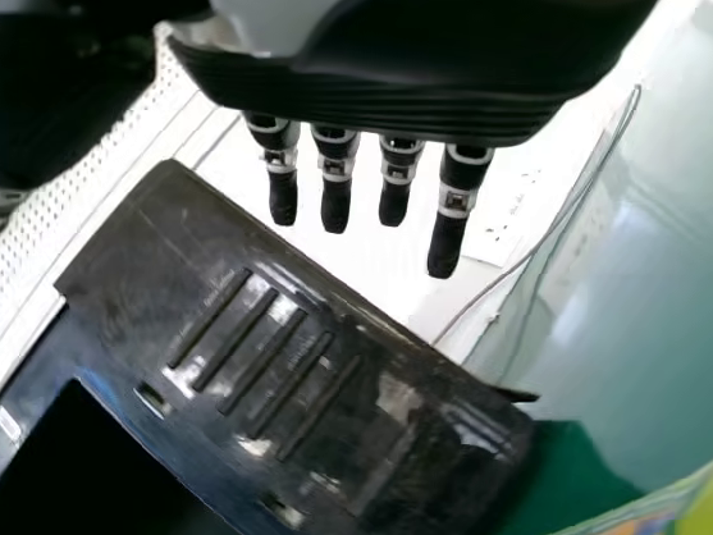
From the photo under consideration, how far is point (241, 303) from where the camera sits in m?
0.233

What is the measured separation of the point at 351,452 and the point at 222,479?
70 millimetres

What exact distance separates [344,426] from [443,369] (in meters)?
0.057

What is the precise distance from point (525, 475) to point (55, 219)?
79.8 centimetres

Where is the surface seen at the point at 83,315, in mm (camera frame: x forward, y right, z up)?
(226, -146, -28)

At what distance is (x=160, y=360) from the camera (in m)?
0.223

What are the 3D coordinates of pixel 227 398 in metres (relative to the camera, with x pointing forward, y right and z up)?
(0.222, -0.063, -0.065)

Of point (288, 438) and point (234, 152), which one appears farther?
point (234, 152)

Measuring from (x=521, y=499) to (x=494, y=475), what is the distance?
1.9cm

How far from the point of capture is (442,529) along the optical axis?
0.678ft

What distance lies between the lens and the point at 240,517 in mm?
219

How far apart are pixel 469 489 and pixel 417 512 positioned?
0.027m

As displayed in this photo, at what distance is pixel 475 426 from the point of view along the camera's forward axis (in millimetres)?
222

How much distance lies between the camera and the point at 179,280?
0.762 ft

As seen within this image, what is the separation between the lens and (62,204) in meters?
0.714

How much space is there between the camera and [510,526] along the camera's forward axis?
19.6 cm

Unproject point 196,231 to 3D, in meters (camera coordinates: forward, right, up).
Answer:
(0.241, -0.085, 0.019)

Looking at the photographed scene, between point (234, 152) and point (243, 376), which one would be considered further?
point (234, 152)

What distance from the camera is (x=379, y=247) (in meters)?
0.740

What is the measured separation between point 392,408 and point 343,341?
1.63 inches

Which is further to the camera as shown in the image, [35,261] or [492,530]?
[35,261]
